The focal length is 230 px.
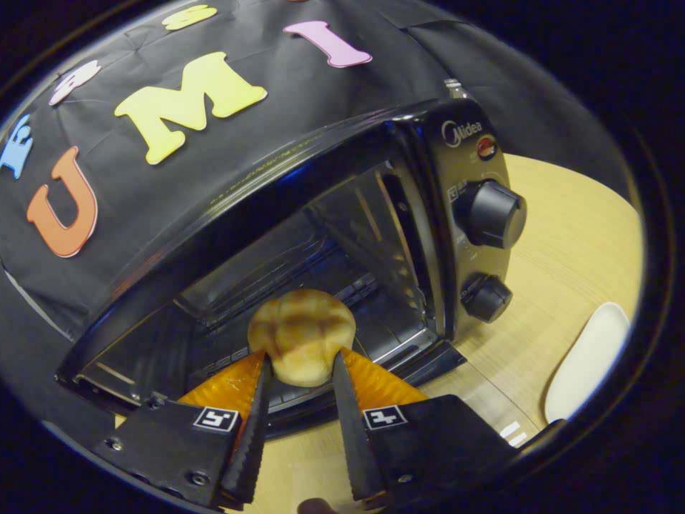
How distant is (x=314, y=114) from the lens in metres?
0.44

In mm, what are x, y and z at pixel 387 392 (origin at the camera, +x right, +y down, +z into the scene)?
(24, 69, 86)

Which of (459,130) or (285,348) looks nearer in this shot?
(459,130)

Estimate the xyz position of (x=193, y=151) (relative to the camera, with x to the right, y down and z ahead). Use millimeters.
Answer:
(-313, -271, 371)

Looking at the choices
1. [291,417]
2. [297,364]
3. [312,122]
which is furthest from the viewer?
[312,122]

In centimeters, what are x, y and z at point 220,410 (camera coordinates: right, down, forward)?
(-4.2, 6.6, 5.8)

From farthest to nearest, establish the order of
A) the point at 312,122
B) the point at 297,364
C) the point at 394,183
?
1. the point at 312,122
2. the point at 297,364
3. the point at 394,183

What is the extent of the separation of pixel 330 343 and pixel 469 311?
0.10 m

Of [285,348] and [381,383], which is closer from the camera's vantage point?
[381,383]

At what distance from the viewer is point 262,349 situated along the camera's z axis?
12.7cm

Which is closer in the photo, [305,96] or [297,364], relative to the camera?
[297,364]

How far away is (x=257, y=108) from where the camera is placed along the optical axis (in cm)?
39.2

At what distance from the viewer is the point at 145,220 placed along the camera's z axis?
14.35 inches

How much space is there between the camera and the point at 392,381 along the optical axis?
0.10m

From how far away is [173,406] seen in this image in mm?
49

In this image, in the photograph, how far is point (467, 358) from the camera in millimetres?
169

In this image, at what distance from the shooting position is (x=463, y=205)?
0.307 feet

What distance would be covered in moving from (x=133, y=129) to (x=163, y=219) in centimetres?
29.0

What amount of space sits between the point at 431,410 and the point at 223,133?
575mm

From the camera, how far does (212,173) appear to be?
40.5 cm

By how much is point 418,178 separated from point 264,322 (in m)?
0.13

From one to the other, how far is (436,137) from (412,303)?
0.14 metres

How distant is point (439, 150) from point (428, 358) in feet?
0.59
